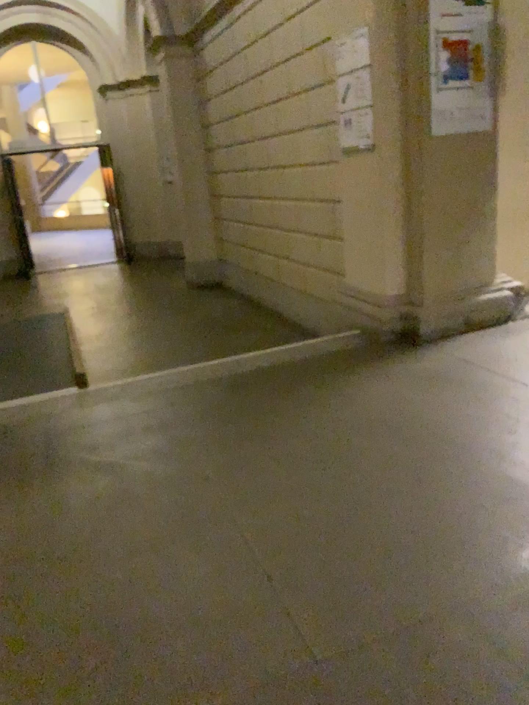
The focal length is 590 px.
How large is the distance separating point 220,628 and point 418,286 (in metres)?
2.64

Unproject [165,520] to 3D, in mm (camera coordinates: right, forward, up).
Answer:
(-340, 2053, -610)

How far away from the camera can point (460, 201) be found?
3605 mm

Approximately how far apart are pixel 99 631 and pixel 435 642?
87 cm

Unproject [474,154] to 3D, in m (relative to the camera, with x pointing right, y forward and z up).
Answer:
(1.27, 3.56, 1.15)

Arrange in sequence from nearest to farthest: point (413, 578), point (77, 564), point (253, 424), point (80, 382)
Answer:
point (413, 578) < point (77, 564) < point (253, 424) < point (80, 382)

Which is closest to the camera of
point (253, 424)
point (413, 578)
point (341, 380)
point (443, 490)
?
point (413, 578)

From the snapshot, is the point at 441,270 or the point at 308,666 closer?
the point at 308,666

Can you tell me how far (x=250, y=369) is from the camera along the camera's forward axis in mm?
3445

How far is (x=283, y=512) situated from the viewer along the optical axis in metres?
2.03

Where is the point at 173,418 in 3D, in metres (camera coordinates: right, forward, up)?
(-0.44, 2.89, -0.36)

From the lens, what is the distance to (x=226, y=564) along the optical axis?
70.6 inches

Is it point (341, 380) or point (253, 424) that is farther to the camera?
point (341, 380)

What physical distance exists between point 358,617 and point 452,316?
254 centimetres

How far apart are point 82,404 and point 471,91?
9.27 ft

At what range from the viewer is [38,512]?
2.19 metres

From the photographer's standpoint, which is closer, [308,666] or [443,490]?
[308,666]

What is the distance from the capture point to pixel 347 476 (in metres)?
2.21

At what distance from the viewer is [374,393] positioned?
9.62 feet

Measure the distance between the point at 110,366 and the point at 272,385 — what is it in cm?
153

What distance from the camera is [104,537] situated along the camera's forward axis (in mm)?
1997

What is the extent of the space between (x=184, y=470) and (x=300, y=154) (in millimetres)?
3339

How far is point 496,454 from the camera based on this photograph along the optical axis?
2264mm
